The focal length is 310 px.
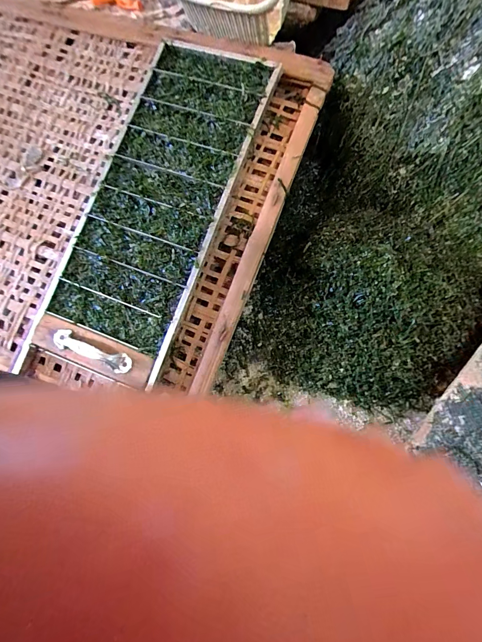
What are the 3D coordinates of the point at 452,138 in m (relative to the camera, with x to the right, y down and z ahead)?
(0.403, -0.348, 0.597)

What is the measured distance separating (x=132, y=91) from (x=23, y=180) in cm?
28.7

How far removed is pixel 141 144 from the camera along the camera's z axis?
58.9cm

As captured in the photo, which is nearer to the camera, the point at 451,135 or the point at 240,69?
the point at 240,69

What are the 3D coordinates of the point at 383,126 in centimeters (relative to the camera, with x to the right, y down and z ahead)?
(29.3, -40.1, 64.5)

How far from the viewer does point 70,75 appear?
26.33 inches

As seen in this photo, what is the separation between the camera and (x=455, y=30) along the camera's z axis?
57.6 cm

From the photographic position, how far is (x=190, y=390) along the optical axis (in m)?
0.528

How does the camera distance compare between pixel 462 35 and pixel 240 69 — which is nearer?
pixel 240 69

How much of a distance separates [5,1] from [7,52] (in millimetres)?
140

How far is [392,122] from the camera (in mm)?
638

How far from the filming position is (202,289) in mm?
559

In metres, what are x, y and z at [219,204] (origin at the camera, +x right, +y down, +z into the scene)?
(-0.037, -0.202, 0.542)

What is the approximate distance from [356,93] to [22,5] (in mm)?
786

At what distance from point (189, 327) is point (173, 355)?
54 millimetres

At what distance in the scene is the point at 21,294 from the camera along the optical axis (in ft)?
1.945

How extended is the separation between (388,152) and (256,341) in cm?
47.9

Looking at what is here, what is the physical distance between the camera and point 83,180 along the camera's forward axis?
625mm

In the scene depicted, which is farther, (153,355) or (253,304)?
(253,304)

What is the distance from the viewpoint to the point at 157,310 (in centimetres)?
53.6
